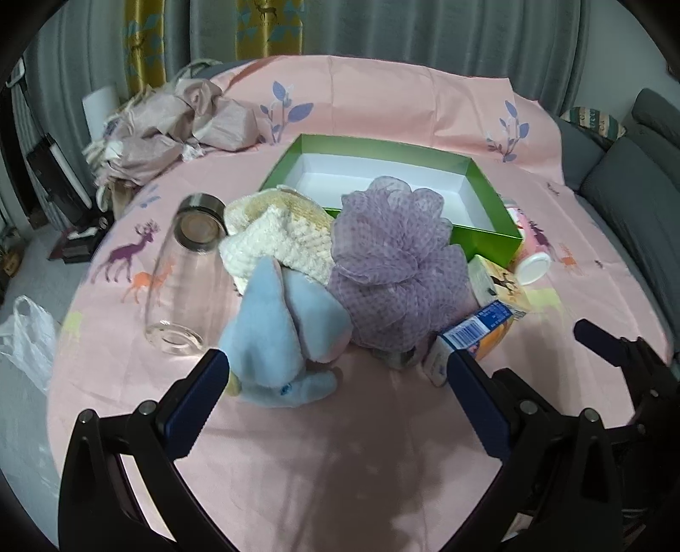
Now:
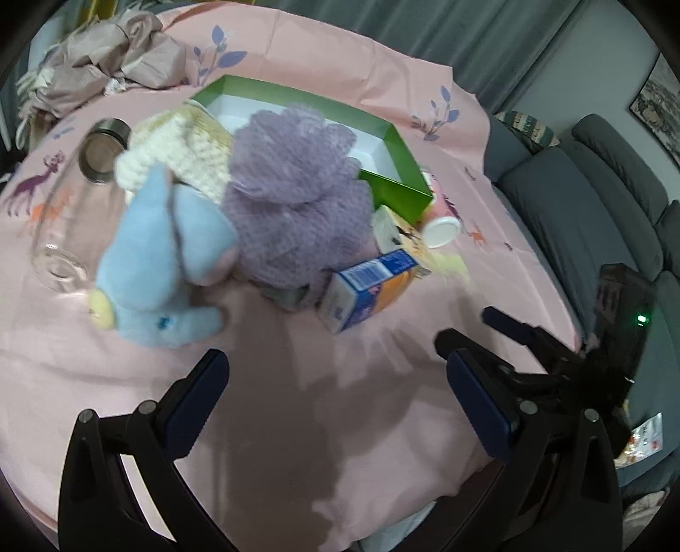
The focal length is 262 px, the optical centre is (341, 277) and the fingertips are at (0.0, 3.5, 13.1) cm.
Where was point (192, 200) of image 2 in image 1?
[303, 288]
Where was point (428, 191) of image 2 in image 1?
[517, 232]
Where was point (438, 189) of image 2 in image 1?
[525, 222]
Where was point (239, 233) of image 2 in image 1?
[350, 311]
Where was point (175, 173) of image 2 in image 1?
[283, 263]
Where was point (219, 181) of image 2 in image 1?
[324, 265]
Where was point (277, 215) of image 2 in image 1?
[383, 292]
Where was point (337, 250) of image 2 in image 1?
[439, 316]
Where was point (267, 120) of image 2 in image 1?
[362, 204]
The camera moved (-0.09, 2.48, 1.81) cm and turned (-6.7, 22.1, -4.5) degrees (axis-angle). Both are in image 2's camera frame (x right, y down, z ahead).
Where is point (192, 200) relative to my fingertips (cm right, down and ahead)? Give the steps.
Match in image 1: (303, 288)
Lens distortion: too large to triangulate
Depth by eye ≈ 11.4 cm
Right of the camera ≈ -7.6 cm
Down from the camera ≈ -4.0 cm
From the fingertips = (right, down, depth) − fingertips = (-7.6, -4.0, 11.4) − (0.0, 3.5, 13.1) = (-7.6, -7.5, -1.7) cm
Between the fingers? no
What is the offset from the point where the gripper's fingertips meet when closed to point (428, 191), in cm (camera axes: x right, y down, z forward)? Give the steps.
Match in image 1: (517, 232)
Lens distortion: too large to triangulate
Depth by eye ≈ 25.0 cm
Right of the camera ≈ 9.1 cm
Down from the camera ≈ -8.9 cm
From the fingertips = (right, down, depth) − fingertips = (9.1, -8.9, 25.0) − (0.0, 3.5, 13.1) = (9.1, -12.4, 11.9) cm
Between the fingers? no
